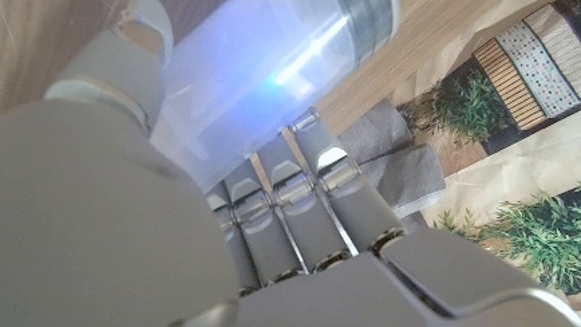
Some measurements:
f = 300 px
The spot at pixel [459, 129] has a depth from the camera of 0.43 m.
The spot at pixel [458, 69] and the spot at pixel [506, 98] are 0.07 m apart.
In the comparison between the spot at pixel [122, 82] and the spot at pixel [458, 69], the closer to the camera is the spot at pixel [122, 82].
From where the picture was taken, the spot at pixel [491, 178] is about 0.41 m away.
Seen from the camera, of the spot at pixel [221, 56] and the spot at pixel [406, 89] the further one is the spot at pixel [406, 89].
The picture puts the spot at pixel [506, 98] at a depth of 0.41 m.
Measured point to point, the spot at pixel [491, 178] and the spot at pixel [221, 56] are 0.42 m apart.
